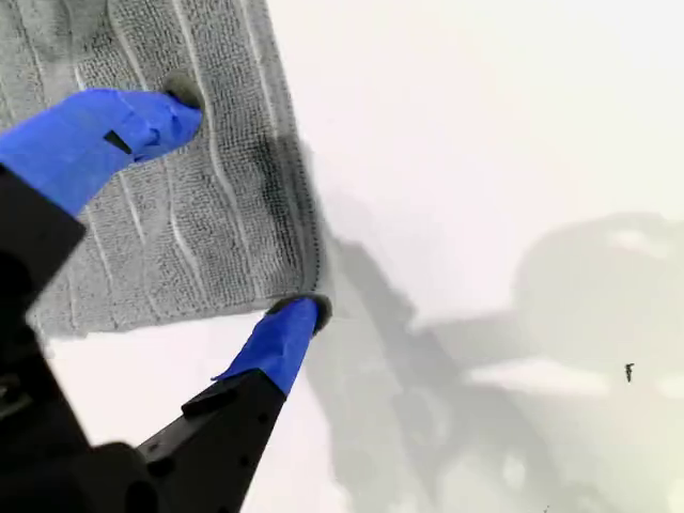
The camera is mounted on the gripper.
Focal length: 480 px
[request] What depth does the camera see the towel at <183, 224> at, in centimetres? Roughly is fine. Use a full sentence. If something is missing from the image, reply missing.
[reply] The towel at <183, 224> is at a depth of 16 centimeters.
